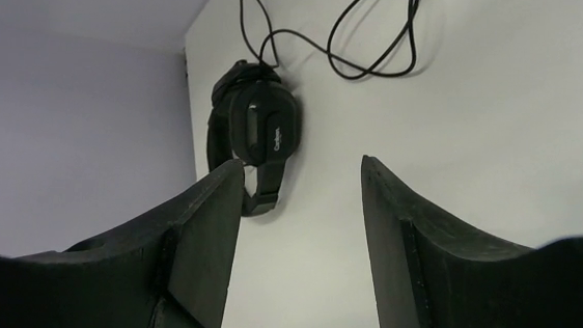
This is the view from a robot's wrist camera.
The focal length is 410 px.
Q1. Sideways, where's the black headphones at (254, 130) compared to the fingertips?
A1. 5.4 cm left

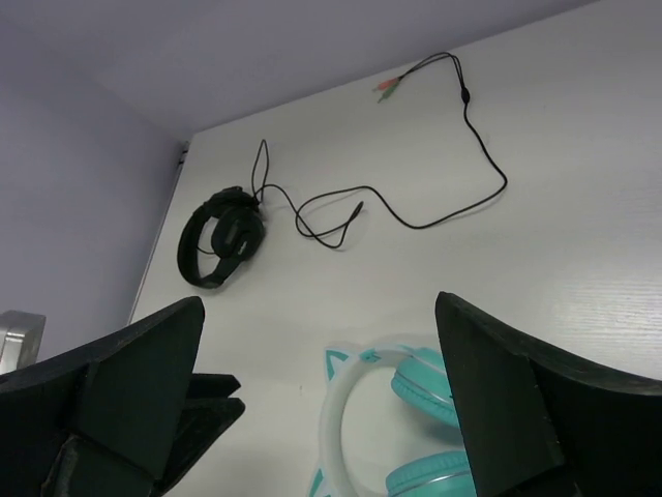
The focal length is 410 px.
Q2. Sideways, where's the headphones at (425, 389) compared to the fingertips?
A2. 8.7 cm right

